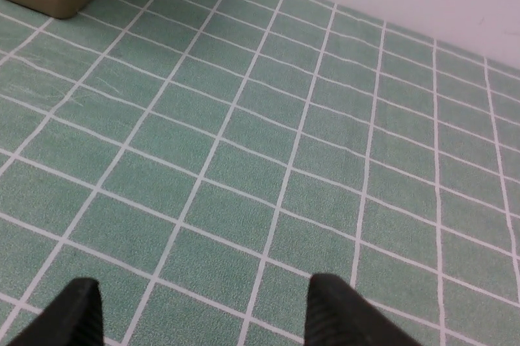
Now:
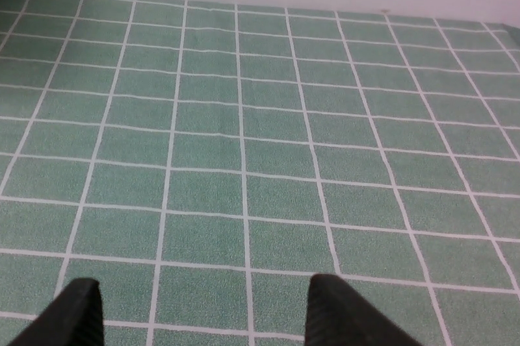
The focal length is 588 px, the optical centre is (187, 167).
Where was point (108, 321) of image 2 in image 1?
[207, 300]
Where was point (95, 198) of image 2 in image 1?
[214, 175]
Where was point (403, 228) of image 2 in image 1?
[515, 300]
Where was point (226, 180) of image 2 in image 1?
[344, 196]
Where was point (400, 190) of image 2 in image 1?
[519, 261]
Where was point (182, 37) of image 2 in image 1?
[325, 40]
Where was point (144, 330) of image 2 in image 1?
[240, 320]
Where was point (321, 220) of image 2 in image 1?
[434, 267]
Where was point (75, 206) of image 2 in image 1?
[194, 177]
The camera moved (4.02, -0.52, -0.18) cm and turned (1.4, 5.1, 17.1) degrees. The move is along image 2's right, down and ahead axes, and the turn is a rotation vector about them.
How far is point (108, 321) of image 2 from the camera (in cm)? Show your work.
In image 1: (207, 300)
Lens distortion: small
Without the rotation = (207, 300) rotated by (-1.4, -5.1, -17.1) degrees = (196, 311)
Parallax in x = 196 - 108 = 88 px
Pixels from centre = 196 - 187 = 9 px
Depth = (focal length · move right - pixels from centre · move ahead) / parallax = (588 · 4.02 - 9 · (-0.18)) / 88 = (2363.76 - (-1.62)) / 88 = 2365.38 / 88 = 26.9 cm
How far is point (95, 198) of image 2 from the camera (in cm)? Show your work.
In image 1: (214, 175)
Lens distortion: small
Without the rotation = (214, 175) rotated by (-1.4, -5.1, -17.1) degrees = (166, 189)
Parallax in x = 166 - 95 = 71 px
Pixels from centre = 166 - 187 = -21 px
Depth = (focal length · move right - pixels from centre · move ahead) / parallax = (588 · 4.02 - (-21) · (-0.18)) / 71 = (2363.76 - 3.78) / 71 = 2359.98 / 71 = 33.2 cm
